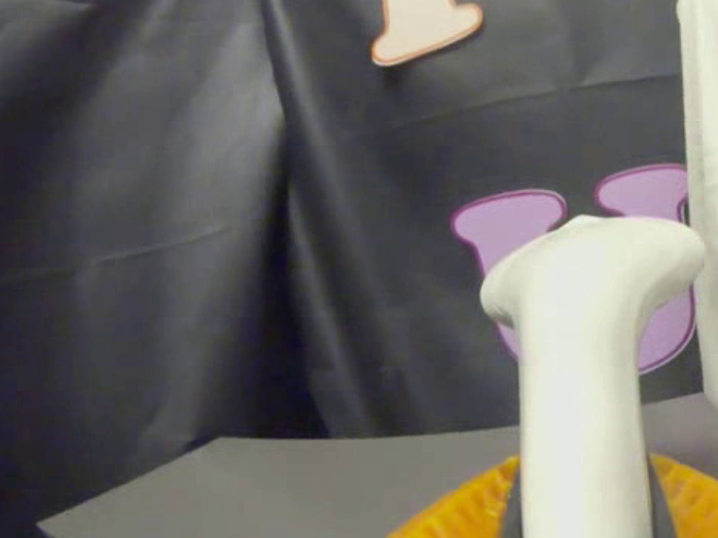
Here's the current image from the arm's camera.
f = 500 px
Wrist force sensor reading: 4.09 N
[request] Check: point [249, 97] nearer than 30 cm to camera?
[reply] no
[request] Of the two, point [391, 296] and the grey table at [275, 508], which one is farther back? Answer in a sentence.
[reply] That's point [391, 296].
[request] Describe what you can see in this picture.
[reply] A smooth white post-like part with a flared top stands in front of a grey surface and a hanging black cloth decorated with purple and peach letter cutouts, with something orange at the bottom edge.
[request] What's the depth of point [335, 480] in this frame (centimetres)? Tell me briefly.
[reply] 36.6 cm from the camera.
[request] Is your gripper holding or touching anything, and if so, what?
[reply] Nothing that can be seen
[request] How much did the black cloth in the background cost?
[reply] I can't tell the cloth's price from a photo.
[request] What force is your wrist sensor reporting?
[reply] My wrist force sensor reads 4.09 N.
